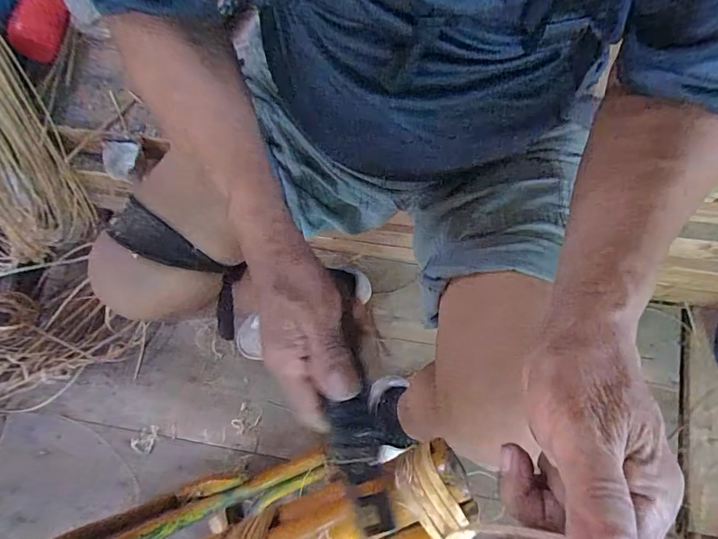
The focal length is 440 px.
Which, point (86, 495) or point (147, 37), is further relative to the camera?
point (86, 495)

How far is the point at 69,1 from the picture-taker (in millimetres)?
619

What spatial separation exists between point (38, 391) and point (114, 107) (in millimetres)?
517

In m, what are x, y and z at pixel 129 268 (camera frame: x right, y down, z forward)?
(-0.227, 0.001, 0.431)

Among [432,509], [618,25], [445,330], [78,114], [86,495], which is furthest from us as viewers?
[86,495]

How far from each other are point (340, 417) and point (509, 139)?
26.2 centimetres

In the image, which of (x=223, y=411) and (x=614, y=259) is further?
(x=223, y=411)

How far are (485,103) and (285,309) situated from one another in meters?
0.21

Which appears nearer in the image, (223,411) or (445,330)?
(445,330)

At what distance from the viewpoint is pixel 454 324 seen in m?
0.37

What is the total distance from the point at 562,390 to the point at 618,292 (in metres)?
0.07

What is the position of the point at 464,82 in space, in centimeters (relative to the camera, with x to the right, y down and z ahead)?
(7.3, -12.7, 31.5)

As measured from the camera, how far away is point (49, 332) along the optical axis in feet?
2.50

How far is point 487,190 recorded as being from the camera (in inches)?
15.13

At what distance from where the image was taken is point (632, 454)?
163 millimetres

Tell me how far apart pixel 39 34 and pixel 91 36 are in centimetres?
6.1

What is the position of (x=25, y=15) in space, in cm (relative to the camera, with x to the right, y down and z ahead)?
(-43.1, -32.5, 59.3)

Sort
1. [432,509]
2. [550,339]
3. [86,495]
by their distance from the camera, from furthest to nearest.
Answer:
[86,495], [432,509], [550,339]

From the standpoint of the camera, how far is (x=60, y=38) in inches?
24.27

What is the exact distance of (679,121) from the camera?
0.889 feet

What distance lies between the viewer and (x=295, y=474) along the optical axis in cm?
69.9

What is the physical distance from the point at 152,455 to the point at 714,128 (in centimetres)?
84.9

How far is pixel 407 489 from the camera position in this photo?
9.14 inches
